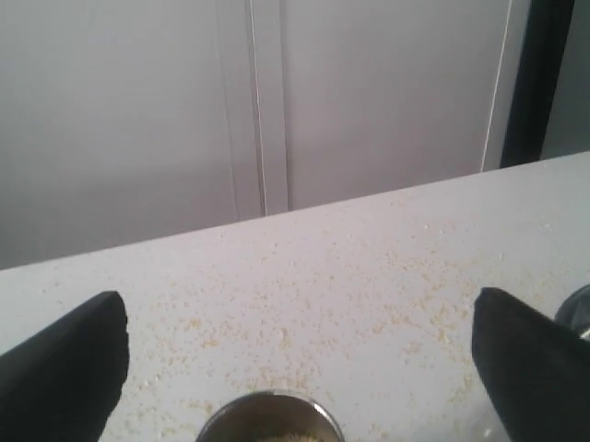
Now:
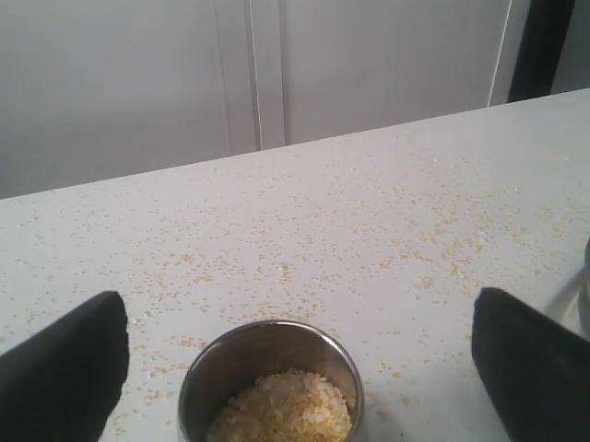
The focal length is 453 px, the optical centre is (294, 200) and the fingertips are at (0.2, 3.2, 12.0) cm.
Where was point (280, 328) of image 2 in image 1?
[277, 398]
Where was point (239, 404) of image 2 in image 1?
out of view
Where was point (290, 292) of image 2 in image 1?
[290, 357]
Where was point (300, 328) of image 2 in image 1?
[295, 398]
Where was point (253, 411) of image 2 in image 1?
out of view
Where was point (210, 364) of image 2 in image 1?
[217, 429]
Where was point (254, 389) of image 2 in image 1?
out of view
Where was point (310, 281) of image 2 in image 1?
[308, 346]
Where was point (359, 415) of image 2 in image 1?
out of view
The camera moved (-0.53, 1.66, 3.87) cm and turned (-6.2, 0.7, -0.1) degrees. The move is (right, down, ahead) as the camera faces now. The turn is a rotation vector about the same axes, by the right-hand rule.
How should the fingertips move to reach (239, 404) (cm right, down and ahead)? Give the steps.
Same point in image 1: out of view, so can't triangulate
Depth by eye ≈ 19.6 cm
Right of the camera = (x - centre x) · depth / focal length = (239 - 294) · 19.6 / 453 = -2.4 cm
Down from the camera = (y - centre y) · depth / focal length = (404 - 200) · 19.6 / 453 = 8.8 cm
From the fingertips = (right, down, depth) - fingertips = (-2.4, 8.8, 19.6) - (0.2, 3.2, 12.0) = (-2.6, 5.6, 7.6) cm
Between the fingers? no
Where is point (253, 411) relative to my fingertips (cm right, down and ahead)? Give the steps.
Same point in image 1: out of view, so can't triangulate
Depth by eye ≈ 19.1 cm
Right of the camera = (x - centre x) · depth / focal length = (253 - 294) · 19.1 / 453 = -1.7 cm
Down from the camera = (y - centre y) · depth / focal length = (411 - 200) · 19.1 / 453 = 8.9 cm
From the fingertips = (right, down, depth) - fingertips = (-1.7, 8.9, 19.1) - (0.2, 3.2, 12.0) = (-1.9, 5.7, 7.1) cm
Between the fingers? no
